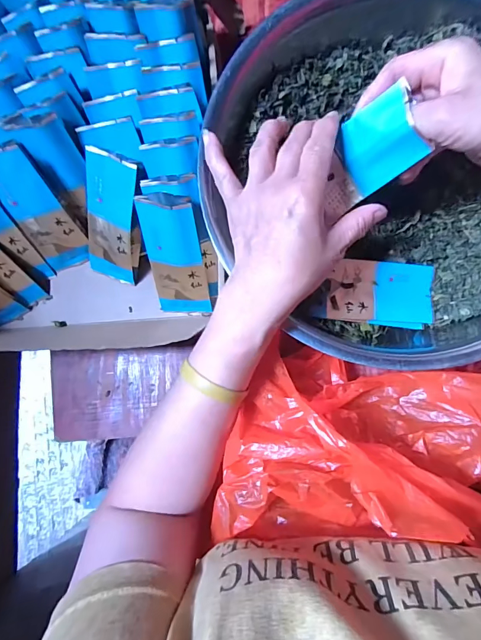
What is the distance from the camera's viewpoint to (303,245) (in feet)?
0.90

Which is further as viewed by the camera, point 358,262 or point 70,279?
point 70,279

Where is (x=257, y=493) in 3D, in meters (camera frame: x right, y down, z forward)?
(0.014, 0.136, 0.288)

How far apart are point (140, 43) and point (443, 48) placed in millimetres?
247

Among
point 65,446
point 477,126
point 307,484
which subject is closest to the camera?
point 477,126

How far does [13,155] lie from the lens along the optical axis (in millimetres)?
349

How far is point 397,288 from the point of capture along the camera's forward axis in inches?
14.26

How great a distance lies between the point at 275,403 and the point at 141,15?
34.7 cm

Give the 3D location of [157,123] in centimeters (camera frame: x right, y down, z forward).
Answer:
(-7.1, -17.0, 34.7)

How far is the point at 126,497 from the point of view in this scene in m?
0.30

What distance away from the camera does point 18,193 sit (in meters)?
0.37

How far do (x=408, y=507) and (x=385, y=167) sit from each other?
245 millimetres

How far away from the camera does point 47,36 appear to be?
0.36 metres

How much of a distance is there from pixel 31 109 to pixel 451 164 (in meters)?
0.38

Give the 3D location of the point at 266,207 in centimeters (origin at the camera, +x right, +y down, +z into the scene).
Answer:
(2.0, -8.0, 28.1)

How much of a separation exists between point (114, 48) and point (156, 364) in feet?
0.96

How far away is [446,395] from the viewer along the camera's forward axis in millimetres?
310

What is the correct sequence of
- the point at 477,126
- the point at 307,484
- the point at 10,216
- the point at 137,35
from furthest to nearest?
the point at 10,216, the point at 137,35, the point at 307,484, the point at 477,126

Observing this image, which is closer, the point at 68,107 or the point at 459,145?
the point at 459,145

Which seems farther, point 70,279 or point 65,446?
point 65,446

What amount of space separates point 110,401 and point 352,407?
10.08 inches

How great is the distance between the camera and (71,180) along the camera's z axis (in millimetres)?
378

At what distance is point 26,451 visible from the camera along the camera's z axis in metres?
1.01
